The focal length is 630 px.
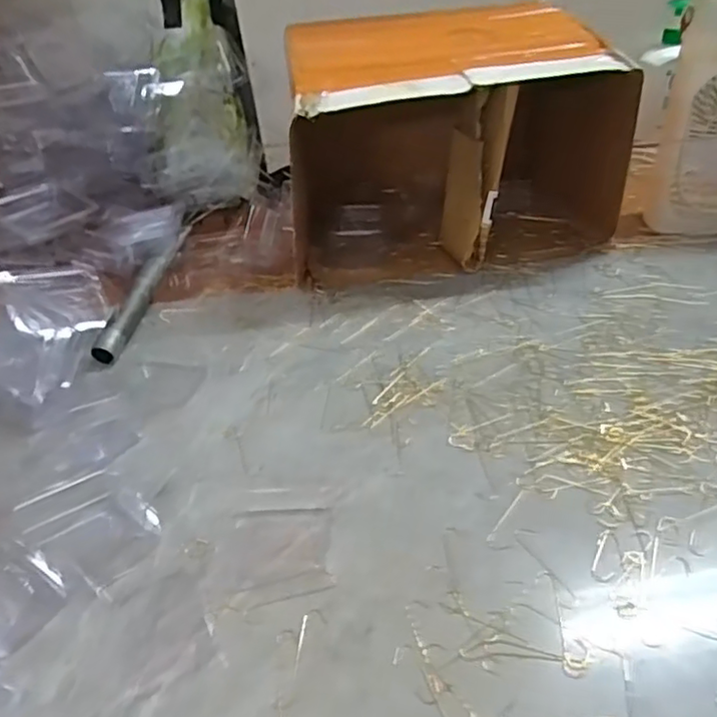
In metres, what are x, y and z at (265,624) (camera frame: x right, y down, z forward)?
(-0.059, 0.168, 0.394)

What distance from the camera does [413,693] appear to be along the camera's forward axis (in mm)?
351

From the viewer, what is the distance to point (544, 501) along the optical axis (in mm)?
447

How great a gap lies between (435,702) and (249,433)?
0.267 meters

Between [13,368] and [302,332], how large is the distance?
10.18 inches

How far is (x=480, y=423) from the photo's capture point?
1.682 feet

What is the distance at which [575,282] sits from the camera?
2.202ft

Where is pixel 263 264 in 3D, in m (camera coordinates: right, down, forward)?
(-0.111, -0.110, 0.744)

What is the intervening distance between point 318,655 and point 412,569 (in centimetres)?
8.2

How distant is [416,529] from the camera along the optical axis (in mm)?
438

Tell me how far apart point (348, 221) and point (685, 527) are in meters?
0.489

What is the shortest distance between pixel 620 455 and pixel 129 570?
372mm

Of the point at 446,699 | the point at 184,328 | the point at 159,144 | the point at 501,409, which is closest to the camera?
the point at 446,699

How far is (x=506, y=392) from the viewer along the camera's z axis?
21.34 inches

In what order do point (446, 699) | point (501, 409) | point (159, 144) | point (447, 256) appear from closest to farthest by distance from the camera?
point (446, 699), point (501, 409), point (447, 256), point (159, 144)

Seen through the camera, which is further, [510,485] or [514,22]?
[514,22]

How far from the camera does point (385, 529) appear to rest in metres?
0.441

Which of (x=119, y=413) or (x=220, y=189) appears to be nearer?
(x=119, y=413)

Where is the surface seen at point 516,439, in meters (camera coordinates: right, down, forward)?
(0.125, 0.064, 0.493)

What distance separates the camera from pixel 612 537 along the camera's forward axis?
42.1 cm

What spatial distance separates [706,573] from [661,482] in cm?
7.6

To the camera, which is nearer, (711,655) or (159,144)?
(711,655)

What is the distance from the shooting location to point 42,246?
70.0 cm
